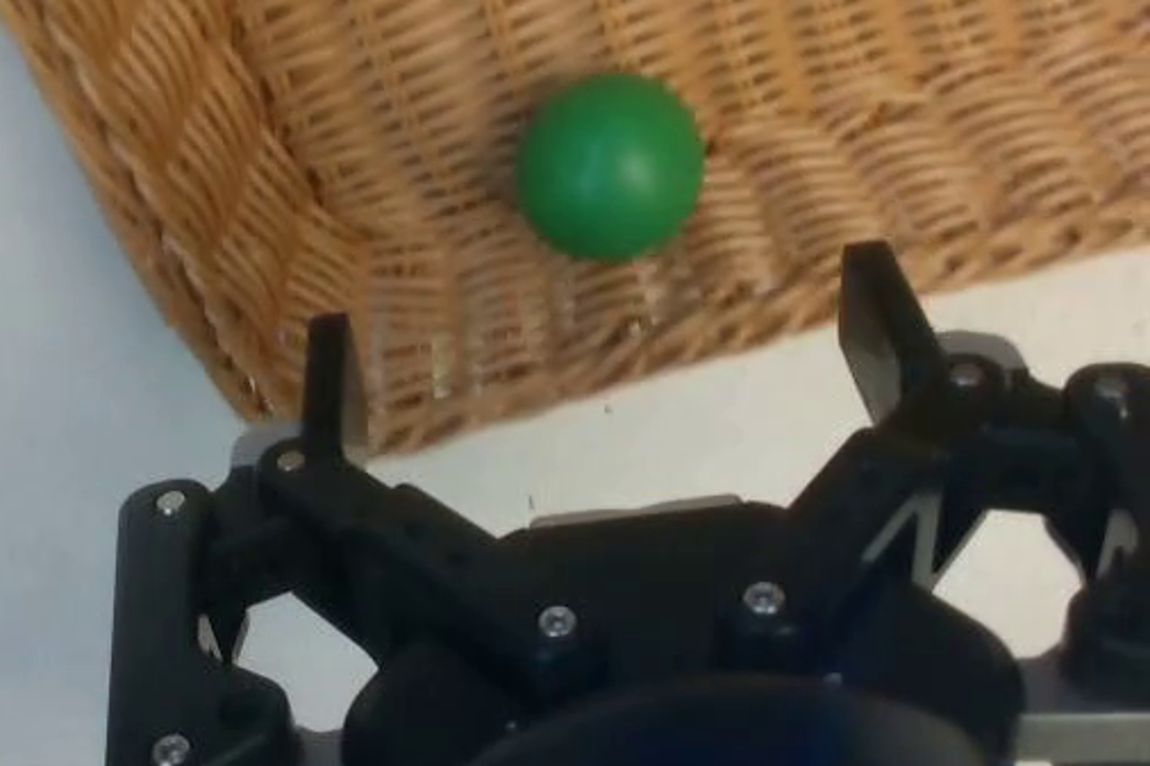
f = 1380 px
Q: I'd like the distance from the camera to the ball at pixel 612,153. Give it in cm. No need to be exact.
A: 31 cm.
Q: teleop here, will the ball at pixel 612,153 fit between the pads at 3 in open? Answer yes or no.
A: Yes.
